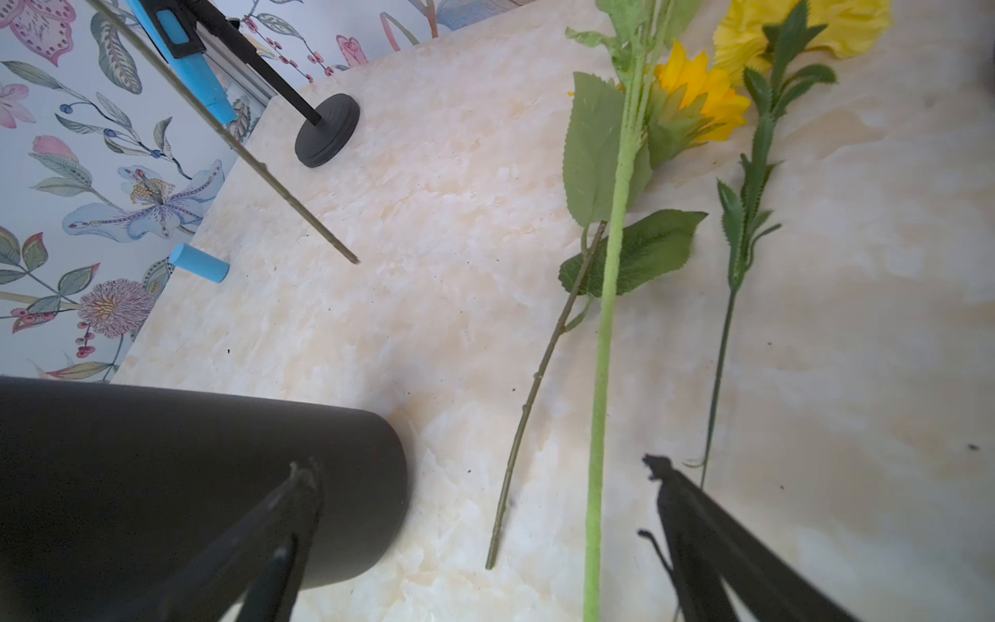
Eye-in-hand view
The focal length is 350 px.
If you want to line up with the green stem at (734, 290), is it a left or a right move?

Looks like right.

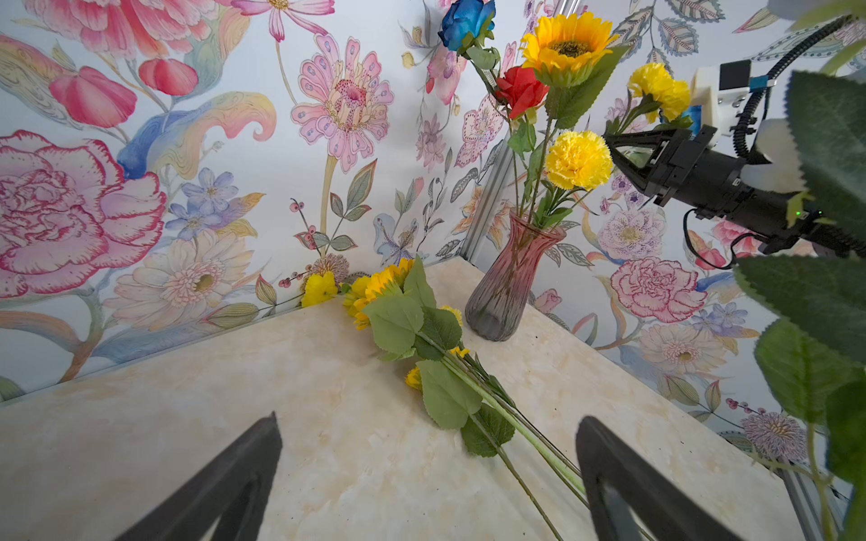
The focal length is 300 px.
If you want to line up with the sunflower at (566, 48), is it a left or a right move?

Looks like right.

